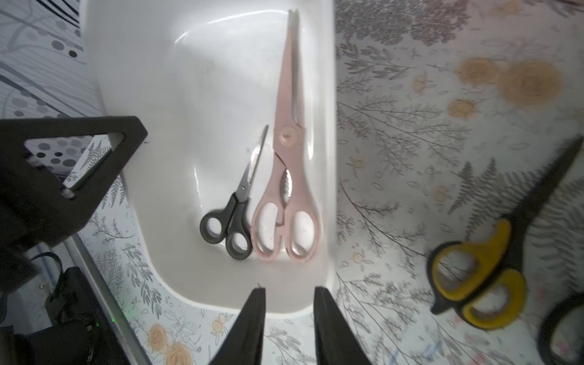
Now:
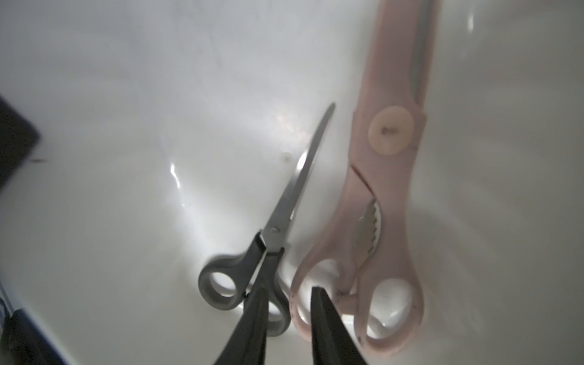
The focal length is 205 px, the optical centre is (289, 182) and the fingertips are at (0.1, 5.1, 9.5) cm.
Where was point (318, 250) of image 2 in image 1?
[264, 201]
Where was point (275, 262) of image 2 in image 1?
[243, 208]
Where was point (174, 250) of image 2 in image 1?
[188, 205]
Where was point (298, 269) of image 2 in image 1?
[255, 211]
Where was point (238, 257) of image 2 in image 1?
[222, 208]
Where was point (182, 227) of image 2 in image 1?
[194, 192]
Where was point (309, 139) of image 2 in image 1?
[258, 140]
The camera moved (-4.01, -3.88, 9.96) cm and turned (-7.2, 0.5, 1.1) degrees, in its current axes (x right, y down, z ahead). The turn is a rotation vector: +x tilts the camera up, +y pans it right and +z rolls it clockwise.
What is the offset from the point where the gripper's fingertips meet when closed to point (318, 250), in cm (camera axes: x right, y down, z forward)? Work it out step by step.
Match in image 1: (264, 201)
Lens distortion: small
Corrected for the turn = (264, 201) rotated by (7.2, -0.5, -1.1) degrees = (262, 176)
Parallax in y = 176 - 250 = -74 px
Pixels from centre = 176 - 182 = -6 px
Depth = (focal length * move down - pixels from centre * move ahead) / parallax = (205 * (-3.88) - (-6) * 9.96) / (-74) = (-795.4 - (-59.76)) / (-74) = -735.64 / (-74) = 9.9 cm
Right of the camera ≈ 1.4 cm
Down from the camera ≈ 3.1 cm
From the fingertips = (right, down, depth) - fingertips = (1.4, 3.1, 9.9) - (0.1, 5.1, 9.5) = (1.3, -2.0, 0.4) cm
Between the fingers? maybe
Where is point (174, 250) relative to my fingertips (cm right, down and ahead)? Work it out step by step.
Match in image 1: (188, 205)
Lens distortion: small
Corrected for the turn = (188, 205) rotated by (7.2, -0.5, -1.1) degrees = (187, 181)
Parallax in y = 181 - 250 = -69 px
Pixels from centre = 181 - 182 = -1 px
Depth = (focal length * move down - pixels from centre * move ahead) / parallax = (205 * (-3.88) - (-1) * 9.96) / (-69) = (-795.4 - (-9.96)) / (-69) = -785.44 / (-69) = 11.4 cm
Right of the camera ≈ -6.4 cm
Down from the camera ≈ 3.5 cm
From the fingertips = (right, down, depth) - fingertips = (-6.4, 3.5, 11.4) - (0.1, 5.1, 9.5) = (-6.5, -1.6, 1.9) cm
Between the fingers? no
